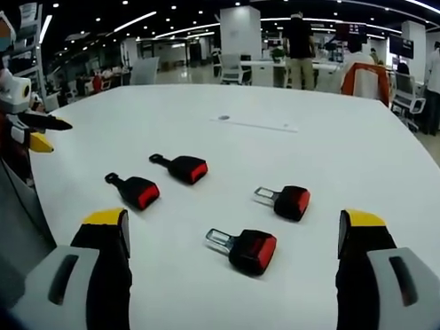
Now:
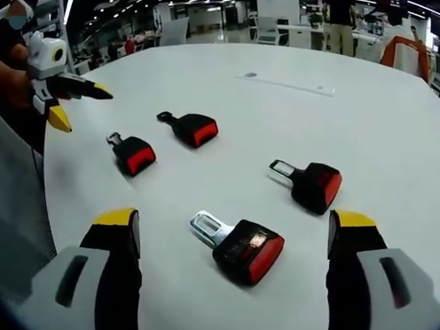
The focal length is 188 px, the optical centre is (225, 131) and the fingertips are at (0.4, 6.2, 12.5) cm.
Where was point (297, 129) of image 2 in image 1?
[270, 163]
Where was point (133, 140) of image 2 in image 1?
[136, 180]
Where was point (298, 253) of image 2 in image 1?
[287, 248]
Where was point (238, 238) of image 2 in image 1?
[245, 240]
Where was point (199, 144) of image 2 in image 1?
[194, 180]
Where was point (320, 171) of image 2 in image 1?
[292, 191]
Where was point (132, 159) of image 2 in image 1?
[141, 196]
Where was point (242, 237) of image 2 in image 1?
[248, 239]
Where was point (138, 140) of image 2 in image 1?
[142, 180]
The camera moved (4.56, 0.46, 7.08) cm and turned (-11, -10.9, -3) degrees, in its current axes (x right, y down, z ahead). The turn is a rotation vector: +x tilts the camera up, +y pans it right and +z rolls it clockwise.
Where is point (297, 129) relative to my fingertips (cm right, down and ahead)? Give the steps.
Same point in image 1: (270, 163)
Lens distortion: too large to triangulate
Depth by eye: about 30.9 cm
Right of the camera: about 12.4 cm
Down from the camera: about -0.2 cm
From the fingertips = (right, down, depth) - fingertips = (12.4, -0.2, 30.9) - (0.4, 6.2, 12.5) = (12.0, -6.4, 18.4) cm
Between the fingers? no
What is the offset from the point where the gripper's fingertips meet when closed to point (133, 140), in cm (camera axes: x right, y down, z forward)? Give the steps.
Same point in image 1: (136, 180)
Lens distortion: large, but it mostly cancels out here
With the camera's turn undone = (136, 180) rotated by (11, 10.9, 3) degrees = (177, 137)
Parallax in x = 177 - 133 = 44 px
Pixels from centre = 177 - 225 = -48 px
Depth = (focal length * move right - pixels from centre * move ahead) / parallax = (188 * 4.56 - (-48) * 7.08) / 44 = (857.28 - (-339.84)) / 44 = 1197.12 / 44 = 27.2 cm
Right of the camera: about -14.5 cm
Down from the camera: about 1.5 cm
From the fingertips = (right, down, depth) - fingertips = (-14.5, 1.5, 27.2) - (0.4, 6.2, 12.5) = (-14.9, -4.7, 14.7) cm
Between the fingers? no
